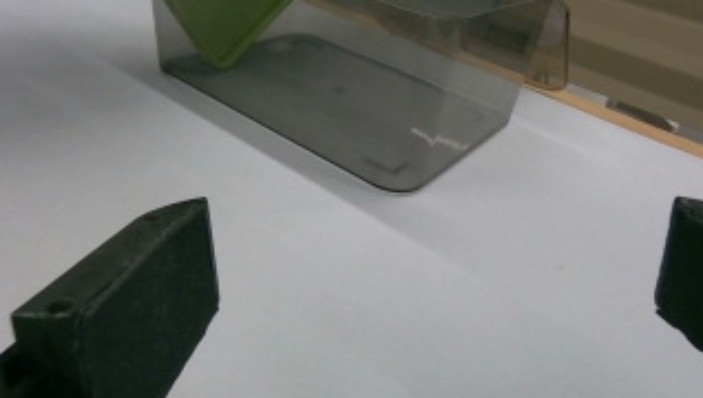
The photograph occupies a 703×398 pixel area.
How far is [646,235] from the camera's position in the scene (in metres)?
0.265

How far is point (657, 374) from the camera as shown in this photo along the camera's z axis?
18.6 cm

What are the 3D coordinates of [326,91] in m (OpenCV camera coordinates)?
(-0.013, -0.059, 0.262)

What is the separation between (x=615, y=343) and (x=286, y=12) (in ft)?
0.744

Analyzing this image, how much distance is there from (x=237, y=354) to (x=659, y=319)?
18.7 centimetres

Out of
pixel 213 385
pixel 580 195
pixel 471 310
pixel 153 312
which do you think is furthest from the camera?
pixel 580 195

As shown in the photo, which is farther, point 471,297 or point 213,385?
point 471,297

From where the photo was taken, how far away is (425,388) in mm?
172

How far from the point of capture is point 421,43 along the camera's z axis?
216 mm

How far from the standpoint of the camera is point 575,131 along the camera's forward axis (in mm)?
370

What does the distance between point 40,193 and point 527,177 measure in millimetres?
265

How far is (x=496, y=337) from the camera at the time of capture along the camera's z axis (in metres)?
0.193

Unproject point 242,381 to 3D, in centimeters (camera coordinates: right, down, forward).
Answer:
(-3.6, 6.1, 16.6)

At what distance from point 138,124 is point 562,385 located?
26.1 centimetres

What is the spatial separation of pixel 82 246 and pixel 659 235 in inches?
11.72

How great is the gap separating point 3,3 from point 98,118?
0.224 meters

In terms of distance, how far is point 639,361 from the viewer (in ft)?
0.626

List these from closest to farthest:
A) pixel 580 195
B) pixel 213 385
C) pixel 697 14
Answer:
pixel 213 385 < pixel 580 195 < pixel 697 14

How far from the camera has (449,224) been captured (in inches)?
9.90

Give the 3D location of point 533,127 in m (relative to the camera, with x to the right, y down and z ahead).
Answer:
(0.145, -0.057, 0.367)

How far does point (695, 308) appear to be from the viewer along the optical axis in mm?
83

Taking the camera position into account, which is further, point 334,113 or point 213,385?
point 334,113
